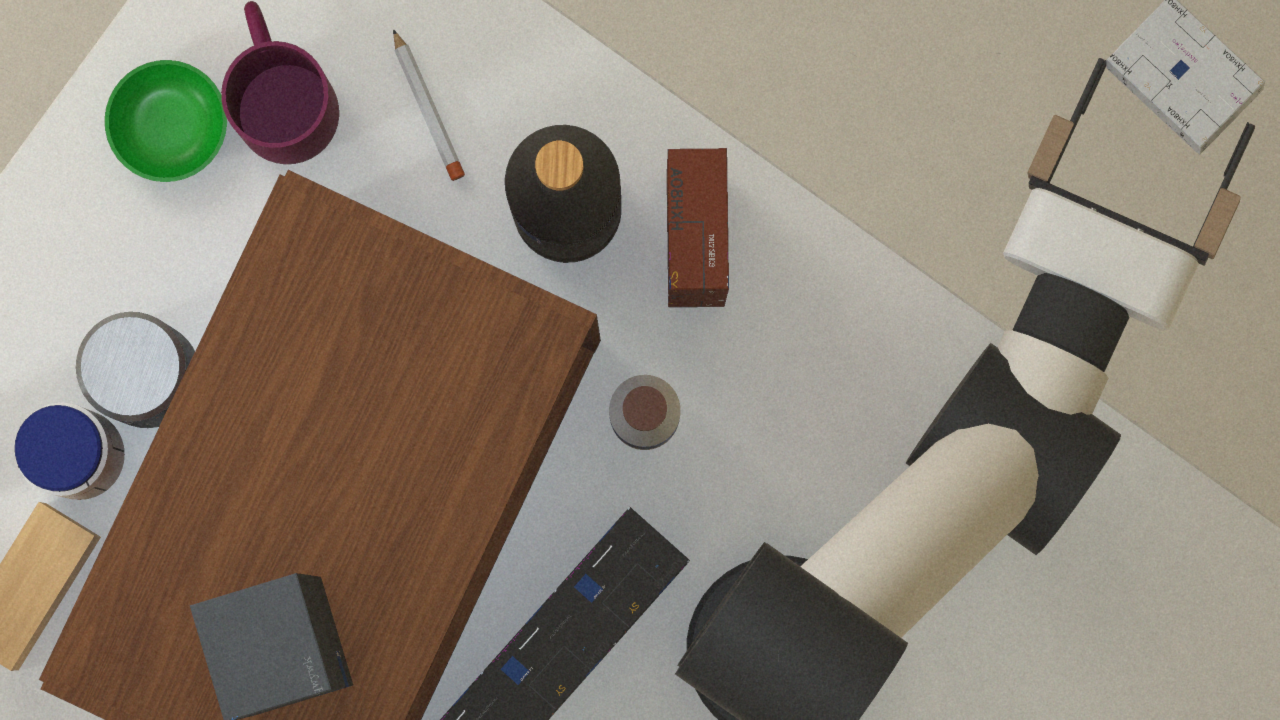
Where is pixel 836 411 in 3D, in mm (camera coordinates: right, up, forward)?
(137, -36, 3108)

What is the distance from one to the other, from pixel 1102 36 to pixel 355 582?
4.619ft

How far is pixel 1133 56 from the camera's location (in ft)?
9.831

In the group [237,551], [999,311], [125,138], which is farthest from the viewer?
[999,311]

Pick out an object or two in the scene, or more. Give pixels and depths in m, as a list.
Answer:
- can (132, 367): 3.000 m
- jar (69, 451): 2.982 m

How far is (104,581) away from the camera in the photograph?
9.308 ft

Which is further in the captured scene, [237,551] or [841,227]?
[841,227]

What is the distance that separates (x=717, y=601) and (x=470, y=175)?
0.344m

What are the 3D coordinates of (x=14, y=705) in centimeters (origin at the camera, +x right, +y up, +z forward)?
(-43.3, -23.9, 309.7)

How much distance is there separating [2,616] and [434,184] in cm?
42.2

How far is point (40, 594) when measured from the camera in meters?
3.062

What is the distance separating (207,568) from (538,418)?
0.230 m

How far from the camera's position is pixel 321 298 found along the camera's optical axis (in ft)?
9.343

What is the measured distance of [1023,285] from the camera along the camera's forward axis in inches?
158.36

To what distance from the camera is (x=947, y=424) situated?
294.2 cm

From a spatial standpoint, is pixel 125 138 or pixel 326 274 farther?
pixel 125 138

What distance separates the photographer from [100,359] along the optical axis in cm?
300.1

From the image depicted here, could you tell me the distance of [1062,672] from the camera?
3.097 meters
